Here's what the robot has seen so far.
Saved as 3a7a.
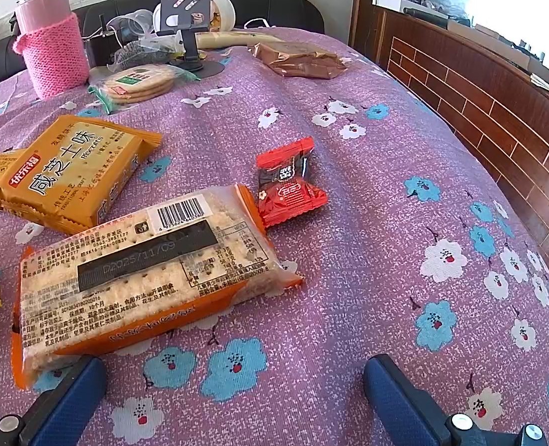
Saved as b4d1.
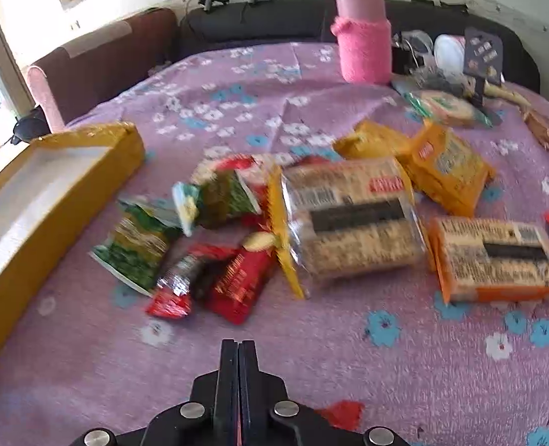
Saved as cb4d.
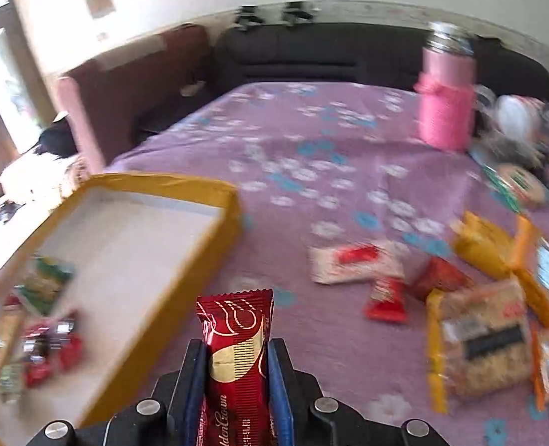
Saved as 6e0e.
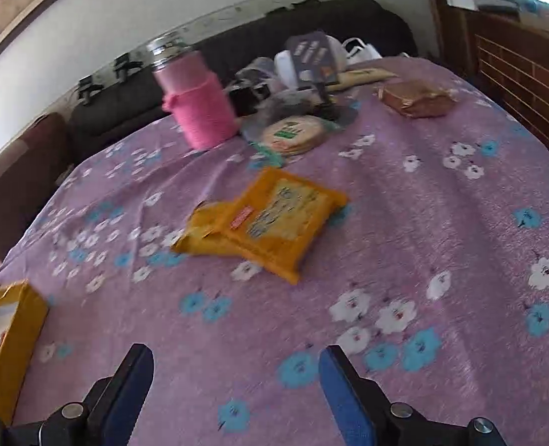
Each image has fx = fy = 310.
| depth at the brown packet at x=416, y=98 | 32.2 centimetres |
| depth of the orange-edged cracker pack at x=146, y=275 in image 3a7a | 10.6 centimetres |
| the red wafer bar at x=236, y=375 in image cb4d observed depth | 10.0 centimetres |
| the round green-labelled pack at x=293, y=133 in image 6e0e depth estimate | 36.3 centimetres |
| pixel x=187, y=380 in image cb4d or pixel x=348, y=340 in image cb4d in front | pixel x=187, y=380 in image cb4d |
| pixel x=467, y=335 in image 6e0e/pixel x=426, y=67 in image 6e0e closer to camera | pixel x=467, y=335 in image 6e0e |
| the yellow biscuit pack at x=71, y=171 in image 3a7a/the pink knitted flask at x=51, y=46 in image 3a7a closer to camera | the yellow biscuit pack |
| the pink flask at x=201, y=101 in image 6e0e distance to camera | 38.9 centimetres |
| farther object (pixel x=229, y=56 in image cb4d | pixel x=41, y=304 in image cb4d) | pixel x=229, y=56 in image cb4d |
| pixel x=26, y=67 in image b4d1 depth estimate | 211.9 centimetres |
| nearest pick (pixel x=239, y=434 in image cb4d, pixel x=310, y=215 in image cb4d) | pixel x=239, y=434 in image cb4d |
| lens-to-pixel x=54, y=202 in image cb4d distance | 164.0 centimetres |
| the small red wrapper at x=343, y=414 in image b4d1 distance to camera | 12.0 centimetres |
